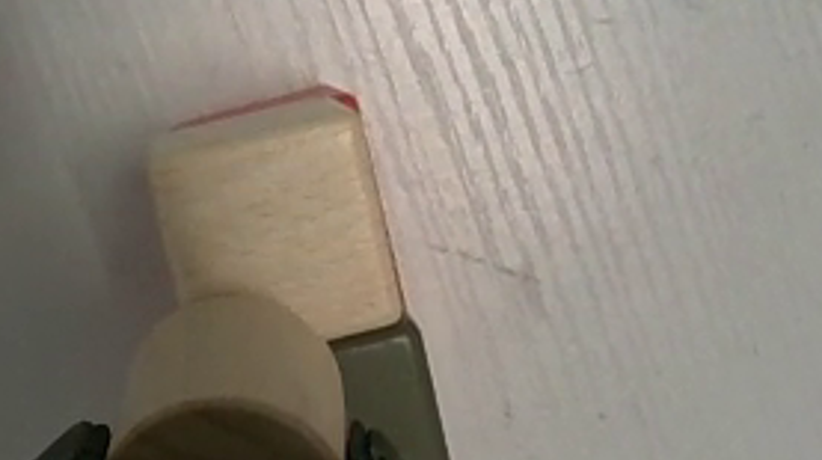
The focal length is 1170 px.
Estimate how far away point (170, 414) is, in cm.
12.6
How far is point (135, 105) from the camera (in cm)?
20.8
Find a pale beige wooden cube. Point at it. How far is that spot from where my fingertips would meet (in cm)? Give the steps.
Where the fingertips would meet: at (230, 453), depth ≈ 14.9 cm
Pale beige wooden cube: at (268, 203), depth ≈ 15.4 cm
Ahead = object depth - fingertip depth = 15.4 - 14.9 = 0.5 cm
Right of the fingertips ≈ 0.5 cm
Down from the fingertips ≈ -3.2 cm
Total distance = sqrt(ahead^2 + right^2 + down^2) = sqrt(0.5^2 + 0.5^2 + (-3.2)^2) = 3.3 cm
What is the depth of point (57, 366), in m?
0.219
